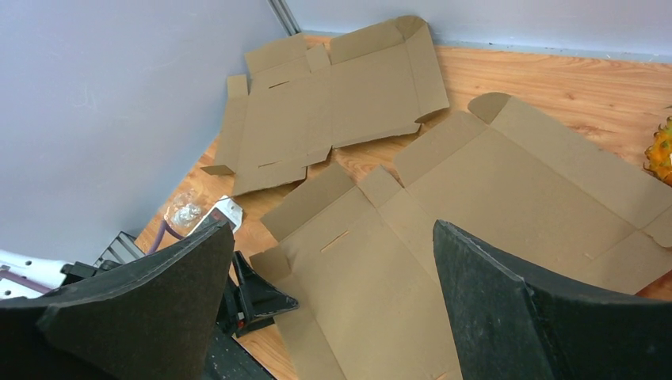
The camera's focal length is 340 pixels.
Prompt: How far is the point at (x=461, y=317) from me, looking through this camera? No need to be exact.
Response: approx. 0.12 metres

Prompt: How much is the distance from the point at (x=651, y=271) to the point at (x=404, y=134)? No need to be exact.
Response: approx. 0.38 metres

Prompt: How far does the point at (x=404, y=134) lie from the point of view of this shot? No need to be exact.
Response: approx. 0.62 metres

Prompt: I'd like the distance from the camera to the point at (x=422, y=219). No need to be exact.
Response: approx. 0.54 metres

